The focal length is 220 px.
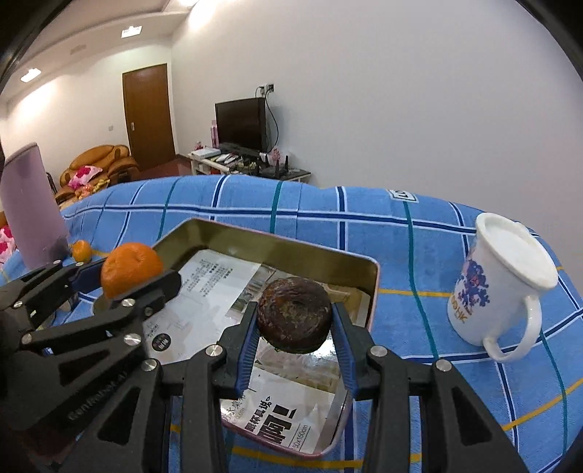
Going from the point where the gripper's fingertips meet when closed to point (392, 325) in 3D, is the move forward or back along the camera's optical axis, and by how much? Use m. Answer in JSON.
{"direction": "forward", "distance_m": 0.048}

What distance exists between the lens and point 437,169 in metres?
0.87

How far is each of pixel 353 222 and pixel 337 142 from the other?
1.22 m

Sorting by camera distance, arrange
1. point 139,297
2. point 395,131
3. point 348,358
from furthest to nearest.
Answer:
point 395,131 → point 139,297 → point 348,358

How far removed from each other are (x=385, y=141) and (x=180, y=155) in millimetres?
3839

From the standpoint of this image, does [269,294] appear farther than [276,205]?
No

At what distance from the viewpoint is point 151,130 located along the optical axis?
123.25 inches

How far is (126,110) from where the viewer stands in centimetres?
257.2

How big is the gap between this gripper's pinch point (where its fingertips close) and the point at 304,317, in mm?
31

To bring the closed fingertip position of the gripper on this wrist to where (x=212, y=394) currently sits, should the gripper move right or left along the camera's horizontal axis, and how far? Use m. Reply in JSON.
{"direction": "left", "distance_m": 0.026}

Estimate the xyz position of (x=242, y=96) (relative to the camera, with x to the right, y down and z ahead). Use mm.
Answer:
(-480, -1436, 1681)

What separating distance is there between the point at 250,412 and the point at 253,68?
2138 millimetres

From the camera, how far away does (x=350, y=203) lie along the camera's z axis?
24.0cm

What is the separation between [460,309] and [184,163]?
13.769 feet

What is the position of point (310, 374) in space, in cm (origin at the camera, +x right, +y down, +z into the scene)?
(1.2, 8.9, 14.3)

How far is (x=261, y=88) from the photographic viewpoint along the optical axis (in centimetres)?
142.7

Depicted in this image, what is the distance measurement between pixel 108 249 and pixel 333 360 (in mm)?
338

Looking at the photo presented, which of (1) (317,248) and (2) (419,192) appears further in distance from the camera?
(2) (419,192)

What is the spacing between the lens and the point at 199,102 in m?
2.31

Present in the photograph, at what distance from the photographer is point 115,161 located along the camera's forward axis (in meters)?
2.45

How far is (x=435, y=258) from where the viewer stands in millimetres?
216

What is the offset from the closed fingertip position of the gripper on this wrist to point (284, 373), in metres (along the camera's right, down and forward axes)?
(-0.008, 0.052, 0.015)

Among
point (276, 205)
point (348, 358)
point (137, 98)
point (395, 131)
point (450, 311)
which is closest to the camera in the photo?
point (348, 358)

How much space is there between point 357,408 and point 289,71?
1.76 meters

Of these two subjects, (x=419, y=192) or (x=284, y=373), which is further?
(x=419, y=192)

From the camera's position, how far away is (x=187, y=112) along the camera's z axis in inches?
106.43

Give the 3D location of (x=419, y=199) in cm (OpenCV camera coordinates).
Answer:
(15.6, -6.4, 24.2)
